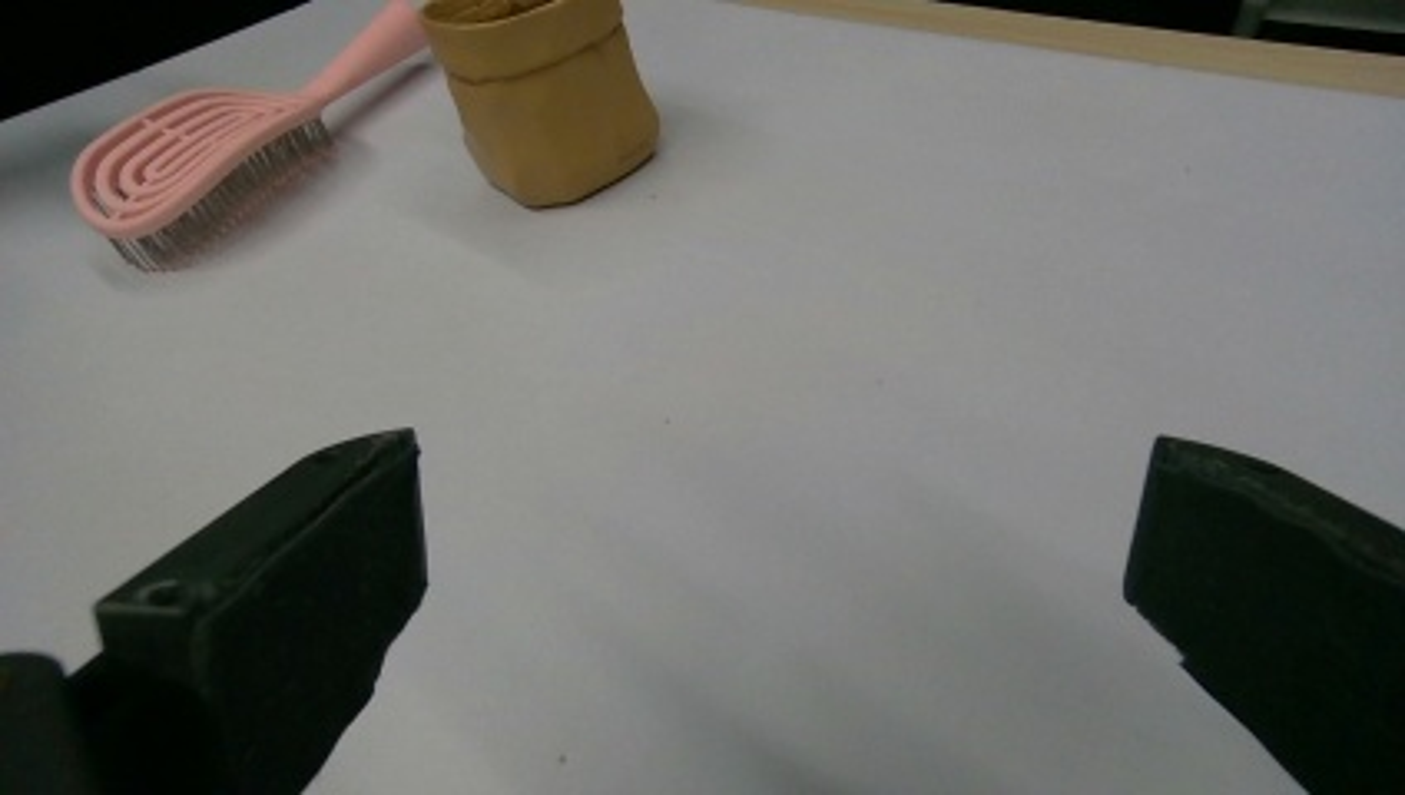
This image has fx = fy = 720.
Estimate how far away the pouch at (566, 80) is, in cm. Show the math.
Real size ≈ 7.4 cm
Edge pixels: (459, 115), (633, 59)
Size in pixels = √((633 − 459)² + (115 − 59)²) = 183 px
Depth = focal length × real size / size in pixels = 720 × 7.4 / 183 = 29.1 cm
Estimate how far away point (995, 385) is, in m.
0.207
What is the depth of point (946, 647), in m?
0.160
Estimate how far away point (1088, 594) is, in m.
0.162
